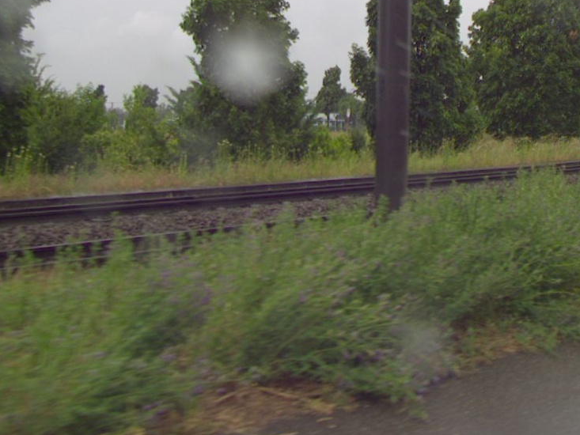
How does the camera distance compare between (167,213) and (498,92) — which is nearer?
(167,213)

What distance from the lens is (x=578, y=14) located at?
37.0 metres

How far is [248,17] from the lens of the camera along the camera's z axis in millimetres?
22044

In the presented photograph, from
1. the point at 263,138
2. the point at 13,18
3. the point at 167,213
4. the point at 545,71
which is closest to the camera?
the point at 167,213

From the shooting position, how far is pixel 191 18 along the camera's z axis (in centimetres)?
2221

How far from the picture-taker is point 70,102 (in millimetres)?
38661

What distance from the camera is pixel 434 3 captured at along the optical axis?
29565mm

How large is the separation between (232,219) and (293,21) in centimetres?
1476

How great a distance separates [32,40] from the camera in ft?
57.7

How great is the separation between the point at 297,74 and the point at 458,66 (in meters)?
9.02

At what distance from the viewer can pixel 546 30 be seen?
36764 millimetres

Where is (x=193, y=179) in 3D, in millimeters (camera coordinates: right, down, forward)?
(-1885, -709, 15331)

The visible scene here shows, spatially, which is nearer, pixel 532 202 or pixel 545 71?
pixel 532 202

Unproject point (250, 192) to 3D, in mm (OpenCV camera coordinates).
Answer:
(-697, -431, 13798)

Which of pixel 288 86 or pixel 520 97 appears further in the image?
pixel 520 97

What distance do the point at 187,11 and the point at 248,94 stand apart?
379 cm

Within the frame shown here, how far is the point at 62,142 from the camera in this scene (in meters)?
36.1

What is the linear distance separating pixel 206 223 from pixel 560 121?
30.6 metres

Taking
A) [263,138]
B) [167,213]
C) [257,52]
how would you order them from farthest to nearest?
[263,138], [257,52], [167,213]

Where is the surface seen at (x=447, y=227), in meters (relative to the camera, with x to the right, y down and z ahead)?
(1.24, 0.07, 6.26)

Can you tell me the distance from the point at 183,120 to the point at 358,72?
7583 mm

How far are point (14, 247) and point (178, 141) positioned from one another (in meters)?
34.3

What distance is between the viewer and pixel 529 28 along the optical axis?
3689 centimetres
